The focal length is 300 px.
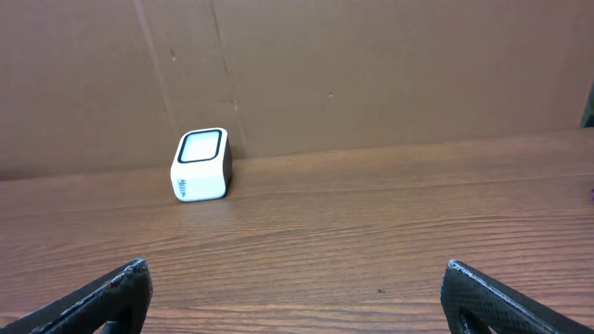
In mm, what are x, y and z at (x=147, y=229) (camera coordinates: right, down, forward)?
(-225, 98, 458)

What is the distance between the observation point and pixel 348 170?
0.545 m

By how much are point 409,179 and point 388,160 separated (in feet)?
0.250

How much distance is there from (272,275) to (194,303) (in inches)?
3.45

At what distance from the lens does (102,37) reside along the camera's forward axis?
57.1 cm

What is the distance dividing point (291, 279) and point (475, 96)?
19.32 inches

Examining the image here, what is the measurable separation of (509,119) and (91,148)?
88.9 centimetres

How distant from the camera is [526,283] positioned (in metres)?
0.288

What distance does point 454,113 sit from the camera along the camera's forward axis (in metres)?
0.584

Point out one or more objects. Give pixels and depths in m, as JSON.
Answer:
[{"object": "brown cardboard wall", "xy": [371, 65], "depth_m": 0.556}]

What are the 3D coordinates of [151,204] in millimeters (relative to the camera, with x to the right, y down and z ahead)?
(-250, 68, 525)

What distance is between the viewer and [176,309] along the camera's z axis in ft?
1.034

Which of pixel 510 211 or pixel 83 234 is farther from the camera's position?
pixel 83 234

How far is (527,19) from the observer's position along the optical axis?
503 mm

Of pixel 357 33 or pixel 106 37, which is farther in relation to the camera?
pixel 106 37

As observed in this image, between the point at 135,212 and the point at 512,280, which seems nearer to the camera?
the point at 512,280

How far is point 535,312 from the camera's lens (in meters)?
0.062

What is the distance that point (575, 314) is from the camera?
25.6cm
